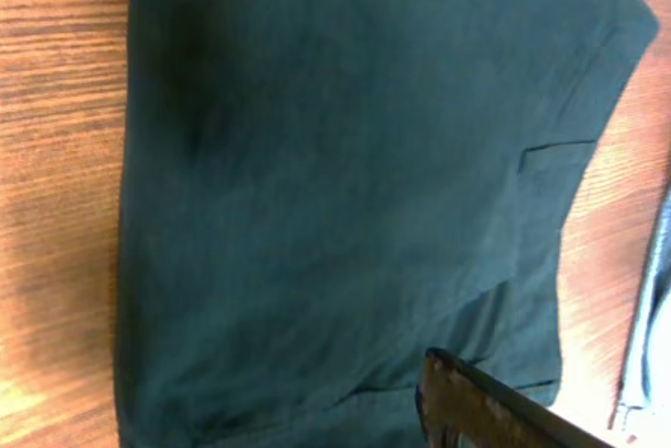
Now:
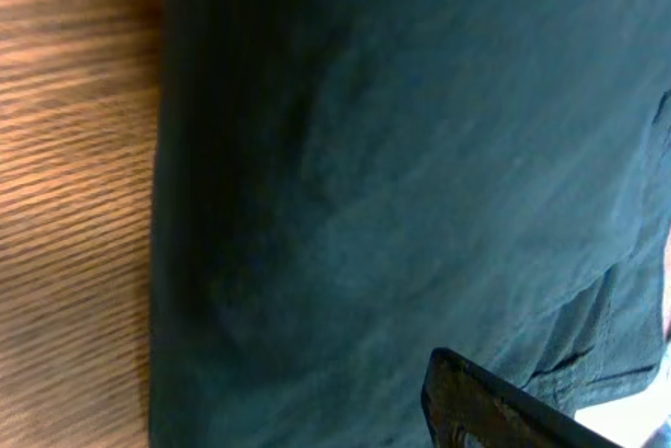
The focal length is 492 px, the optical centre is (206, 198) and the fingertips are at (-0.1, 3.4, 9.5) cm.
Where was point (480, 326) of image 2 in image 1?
[374, 320]
